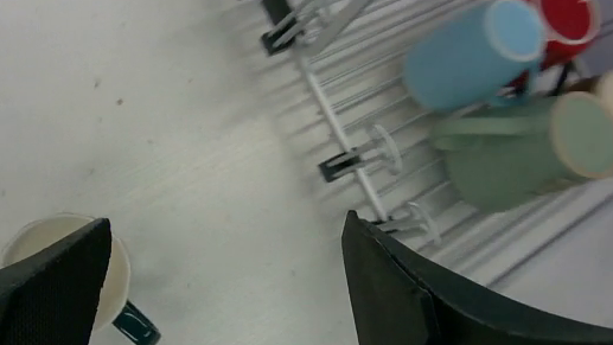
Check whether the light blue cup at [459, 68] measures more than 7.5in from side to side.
no
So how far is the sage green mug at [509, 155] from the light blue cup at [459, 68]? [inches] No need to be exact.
~3in
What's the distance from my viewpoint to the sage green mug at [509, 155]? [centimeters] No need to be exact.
~39cm
